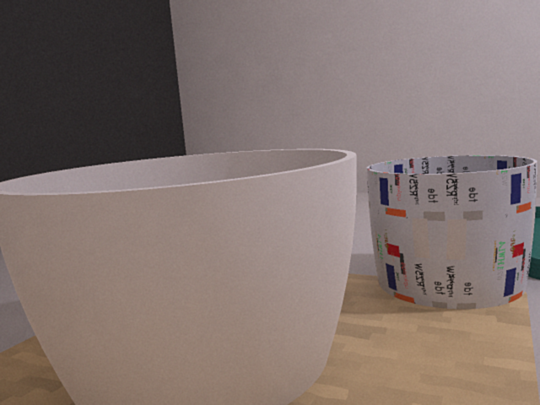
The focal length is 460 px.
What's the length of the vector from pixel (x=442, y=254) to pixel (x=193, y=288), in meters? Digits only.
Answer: 0.185
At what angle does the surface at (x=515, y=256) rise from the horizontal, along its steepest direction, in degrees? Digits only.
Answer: 86
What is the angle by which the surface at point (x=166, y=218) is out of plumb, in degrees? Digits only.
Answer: 2
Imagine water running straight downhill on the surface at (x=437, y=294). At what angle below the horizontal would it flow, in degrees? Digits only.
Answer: 83
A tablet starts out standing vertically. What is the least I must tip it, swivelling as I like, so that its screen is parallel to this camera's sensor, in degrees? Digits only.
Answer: 10
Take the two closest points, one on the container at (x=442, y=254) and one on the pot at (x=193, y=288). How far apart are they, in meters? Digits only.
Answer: 0.045
